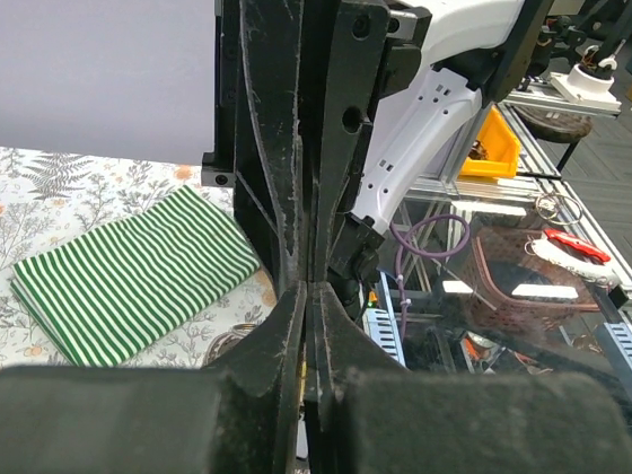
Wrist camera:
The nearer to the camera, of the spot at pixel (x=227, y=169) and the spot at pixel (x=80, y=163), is the spot at pixel (x=227, y=169).
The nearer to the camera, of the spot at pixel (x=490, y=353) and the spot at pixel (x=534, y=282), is the spot at pixel (x=490, y=353).
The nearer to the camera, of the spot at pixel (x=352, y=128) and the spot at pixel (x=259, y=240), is the spot at pixel (x=352, y=128).
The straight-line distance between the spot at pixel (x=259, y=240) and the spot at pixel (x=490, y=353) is 50 centimeters.
